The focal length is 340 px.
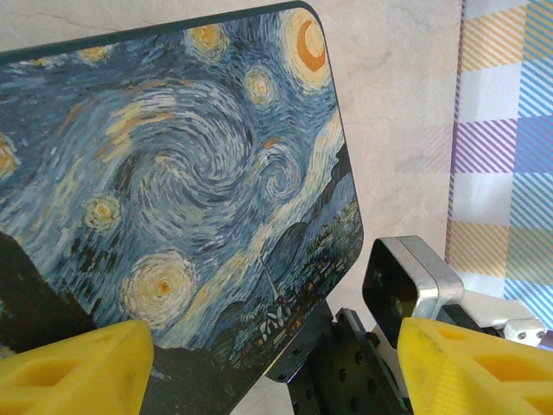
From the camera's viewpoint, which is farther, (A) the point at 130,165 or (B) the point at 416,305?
(B) the point at 416,305

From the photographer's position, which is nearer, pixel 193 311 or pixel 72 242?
pixel 72 242

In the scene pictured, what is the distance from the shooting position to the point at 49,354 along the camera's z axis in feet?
0.234

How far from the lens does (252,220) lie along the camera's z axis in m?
0.123

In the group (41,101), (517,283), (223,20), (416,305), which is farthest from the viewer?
(517,283)

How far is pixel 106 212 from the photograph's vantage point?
8.6cm

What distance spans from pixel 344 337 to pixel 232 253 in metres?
0.107

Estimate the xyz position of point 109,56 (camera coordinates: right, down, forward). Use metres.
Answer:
(-0.040, -0.038, 0.083)

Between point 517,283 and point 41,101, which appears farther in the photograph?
point 517,283

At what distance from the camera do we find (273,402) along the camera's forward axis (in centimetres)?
25.8

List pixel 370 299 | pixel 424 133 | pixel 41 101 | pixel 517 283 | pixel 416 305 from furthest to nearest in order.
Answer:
pixel 517 283 > pixel 424 133 > pixel 370 299 > pixel 416 305 > pixel 41 101

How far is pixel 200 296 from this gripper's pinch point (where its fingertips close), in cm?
3.0

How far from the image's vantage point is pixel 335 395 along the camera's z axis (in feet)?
0.601

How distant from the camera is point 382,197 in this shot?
370 mm

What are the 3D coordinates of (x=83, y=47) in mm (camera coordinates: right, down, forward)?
(-44, -38, 79)

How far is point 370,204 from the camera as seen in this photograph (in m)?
0.350

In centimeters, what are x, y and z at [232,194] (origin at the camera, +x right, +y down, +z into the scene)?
(-1.3, -0.5, 11.5)

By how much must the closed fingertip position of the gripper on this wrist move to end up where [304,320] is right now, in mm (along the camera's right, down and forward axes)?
(14, 15, 59)

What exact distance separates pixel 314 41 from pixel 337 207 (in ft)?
0.241

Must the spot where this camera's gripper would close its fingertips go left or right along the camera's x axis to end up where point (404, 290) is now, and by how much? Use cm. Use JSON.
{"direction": "right", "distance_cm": 5.7}

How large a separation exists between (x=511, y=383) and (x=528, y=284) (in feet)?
2.029

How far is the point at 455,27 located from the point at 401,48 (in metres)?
0.217

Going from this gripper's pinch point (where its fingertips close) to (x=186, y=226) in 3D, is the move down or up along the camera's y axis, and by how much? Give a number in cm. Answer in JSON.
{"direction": "up", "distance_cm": 3.0}

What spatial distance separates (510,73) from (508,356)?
641 mm

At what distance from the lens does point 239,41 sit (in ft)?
0.366

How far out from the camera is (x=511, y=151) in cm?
55.3

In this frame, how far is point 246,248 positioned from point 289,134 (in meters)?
0.048
